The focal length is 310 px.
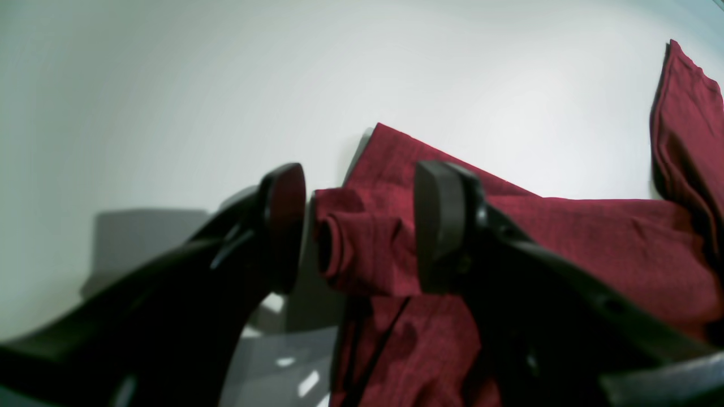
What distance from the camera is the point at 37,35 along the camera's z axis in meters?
0.16

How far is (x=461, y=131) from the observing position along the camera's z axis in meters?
0.22

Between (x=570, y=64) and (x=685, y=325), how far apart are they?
0.739 feet

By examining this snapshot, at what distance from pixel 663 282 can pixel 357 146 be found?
0.24m

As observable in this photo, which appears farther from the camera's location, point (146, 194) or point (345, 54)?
point (345, 54)

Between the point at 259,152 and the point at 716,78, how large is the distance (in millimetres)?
499

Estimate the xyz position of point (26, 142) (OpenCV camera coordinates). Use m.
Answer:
(-0.164, -0.031, 0.144)

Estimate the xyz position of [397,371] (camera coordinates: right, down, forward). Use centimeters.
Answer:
(1.4, 8.0, 14.9)

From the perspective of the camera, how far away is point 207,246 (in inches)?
2.82

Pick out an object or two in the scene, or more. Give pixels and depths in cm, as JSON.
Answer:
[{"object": "T-shirt", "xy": [594, 255], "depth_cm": 20.8}]

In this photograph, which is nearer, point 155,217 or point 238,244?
point 238,244

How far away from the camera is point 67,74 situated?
0.526ft

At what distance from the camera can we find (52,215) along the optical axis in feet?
0.45

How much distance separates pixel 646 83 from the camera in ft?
0.97

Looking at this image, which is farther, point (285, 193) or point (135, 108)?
point (135, 108)

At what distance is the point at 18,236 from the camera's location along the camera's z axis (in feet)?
0.43

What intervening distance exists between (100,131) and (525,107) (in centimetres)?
27.7

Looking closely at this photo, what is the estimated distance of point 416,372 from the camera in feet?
0.50
